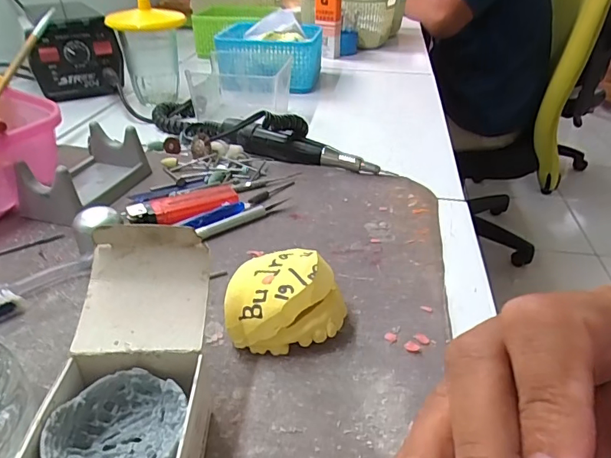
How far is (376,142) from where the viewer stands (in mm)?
948

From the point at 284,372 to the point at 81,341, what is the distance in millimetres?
92

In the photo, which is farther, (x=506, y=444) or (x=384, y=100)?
(x=384, y=100)

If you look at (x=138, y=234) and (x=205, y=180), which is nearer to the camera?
(x=138, y=234)

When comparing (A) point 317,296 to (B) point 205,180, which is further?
(B) point 205,180

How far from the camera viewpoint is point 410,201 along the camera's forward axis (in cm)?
37.3

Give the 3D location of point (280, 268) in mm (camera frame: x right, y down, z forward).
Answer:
(-13, 20, 242)

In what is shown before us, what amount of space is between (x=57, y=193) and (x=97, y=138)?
9.0cm

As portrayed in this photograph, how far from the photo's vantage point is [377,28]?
33.82 inches

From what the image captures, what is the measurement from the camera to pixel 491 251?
1.557m

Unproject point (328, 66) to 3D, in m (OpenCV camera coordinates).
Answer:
(0.037, -0.255, 0.740)

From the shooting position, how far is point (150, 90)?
557mm

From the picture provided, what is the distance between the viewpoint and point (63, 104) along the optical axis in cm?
58.0

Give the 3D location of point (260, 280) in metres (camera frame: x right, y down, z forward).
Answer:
(-0.023, 0.026, 0.237)

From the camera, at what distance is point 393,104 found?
0.813 metres

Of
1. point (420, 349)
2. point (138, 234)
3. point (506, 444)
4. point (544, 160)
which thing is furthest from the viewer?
point (544, 160)

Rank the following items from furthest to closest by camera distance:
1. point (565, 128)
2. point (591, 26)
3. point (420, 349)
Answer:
point (565, 128)
point (591, 26)
point (420, 349)

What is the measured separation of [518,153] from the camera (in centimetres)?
134.3

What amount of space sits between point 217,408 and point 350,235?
15.8 centimetres

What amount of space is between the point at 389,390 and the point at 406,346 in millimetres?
29

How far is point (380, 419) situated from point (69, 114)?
0.543 m

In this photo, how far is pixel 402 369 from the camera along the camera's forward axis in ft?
0.752

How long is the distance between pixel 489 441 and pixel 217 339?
0.526ft
